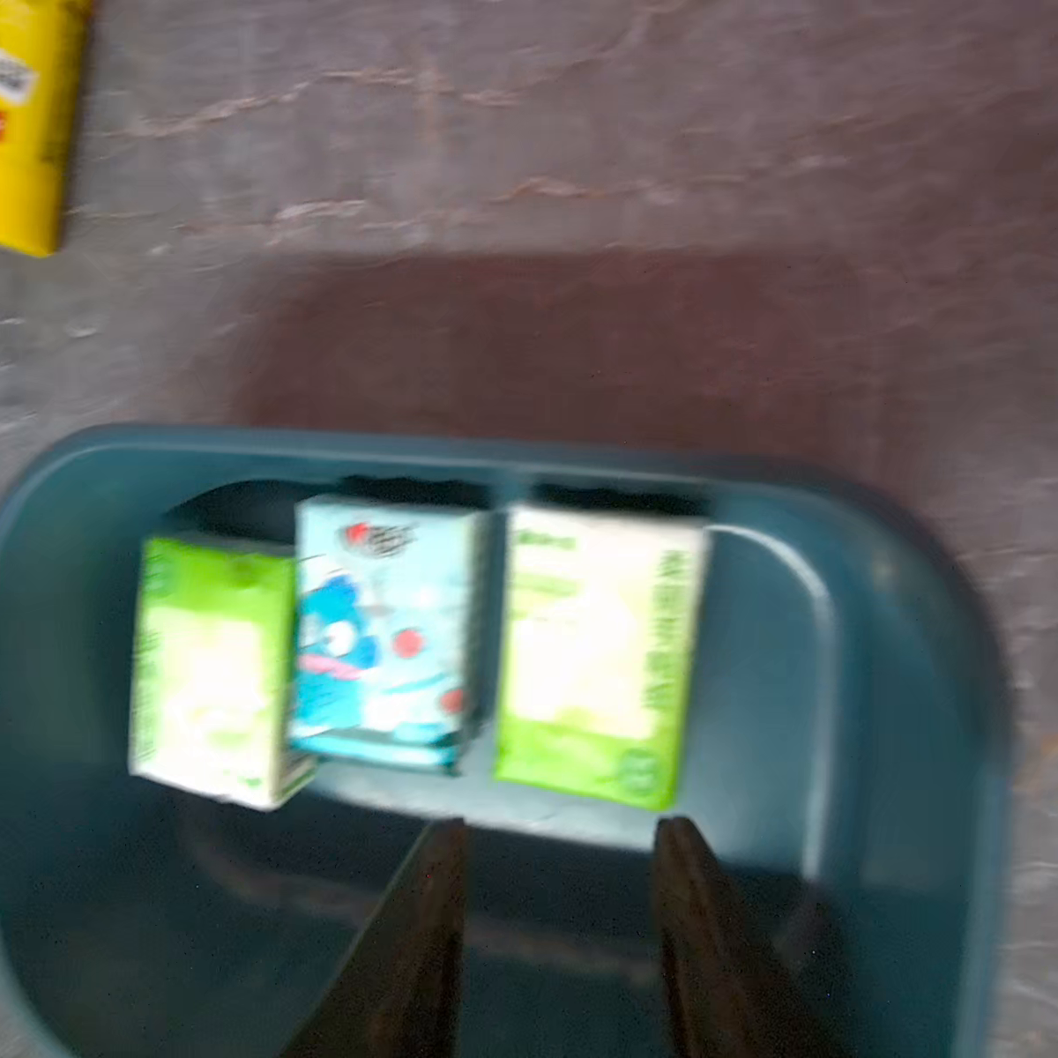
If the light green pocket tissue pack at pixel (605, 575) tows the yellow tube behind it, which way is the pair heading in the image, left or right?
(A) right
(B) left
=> A
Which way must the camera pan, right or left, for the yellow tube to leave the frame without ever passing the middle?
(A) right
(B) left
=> A
